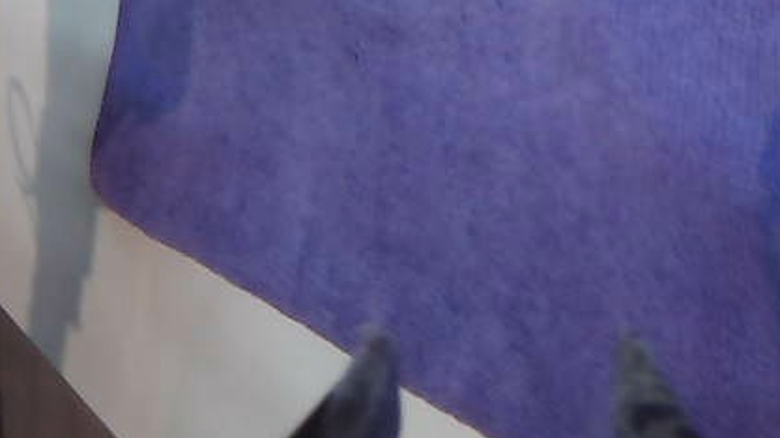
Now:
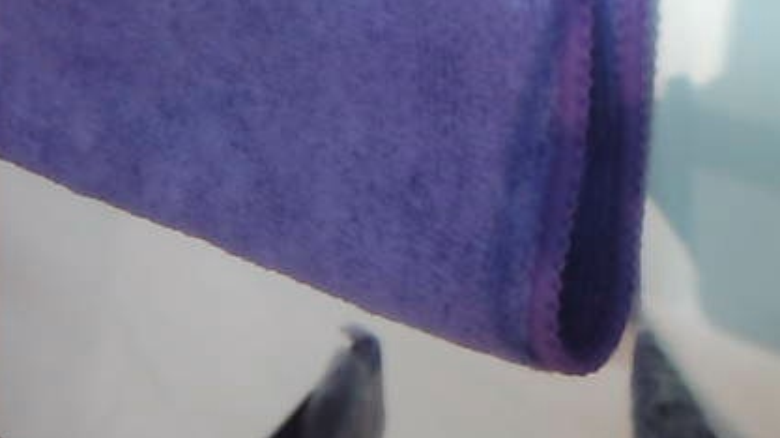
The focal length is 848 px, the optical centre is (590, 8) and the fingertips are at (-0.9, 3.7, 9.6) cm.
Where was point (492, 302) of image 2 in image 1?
out of view
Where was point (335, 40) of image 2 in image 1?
[622, 271]
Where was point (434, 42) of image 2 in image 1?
[721, 293]
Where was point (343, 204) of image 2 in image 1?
[615, 425]
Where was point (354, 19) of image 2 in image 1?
[642, 256]
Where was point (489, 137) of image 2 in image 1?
[772, 392]
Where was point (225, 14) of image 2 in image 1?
[520, 228]
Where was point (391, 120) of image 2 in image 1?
[671, 355]
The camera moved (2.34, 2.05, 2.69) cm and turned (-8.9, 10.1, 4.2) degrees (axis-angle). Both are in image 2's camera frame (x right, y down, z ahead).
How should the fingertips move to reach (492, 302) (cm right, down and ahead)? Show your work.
Same point in image 1: out of view, so can't triangulate
Estimated depth ≈ 14.5 cm
Right of the camera = (x − centre x) × depth / focal length = (492 − 590) × 14.5 / 848 = -1.7 cm
Down from the camera = (y − centre y) × depth / focal length = (302 − 8) × 14.5 / 848 = 5.0 cm
From the fingertips = (right, down, depth) − fingertips = (-1.7, 5.0, 14.5) − (-0.9, 3.7, 9.6) = (-0.8, 1.3, 4.9) cm
Would closing now pinch that exact spot? no
